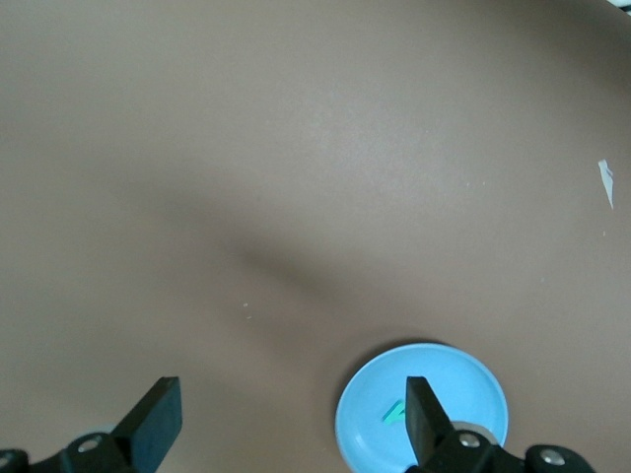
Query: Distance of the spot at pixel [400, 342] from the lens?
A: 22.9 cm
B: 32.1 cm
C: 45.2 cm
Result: C
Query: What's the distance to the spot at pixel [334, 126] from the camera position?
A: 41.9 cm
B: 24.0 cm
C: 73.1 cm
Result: A
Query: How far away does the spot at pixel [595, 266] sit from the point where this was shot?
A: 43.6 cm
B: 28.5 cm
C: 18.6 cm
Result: A
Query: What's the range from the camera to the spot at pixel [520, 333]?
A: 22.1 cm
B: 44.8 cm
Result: B
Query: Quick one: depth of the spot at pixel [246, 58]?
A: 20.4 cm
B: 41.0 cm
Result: B
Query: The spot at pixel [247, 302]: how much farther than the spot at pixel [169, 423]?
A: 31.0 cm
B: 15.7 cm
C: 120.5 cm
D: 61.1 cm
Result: A
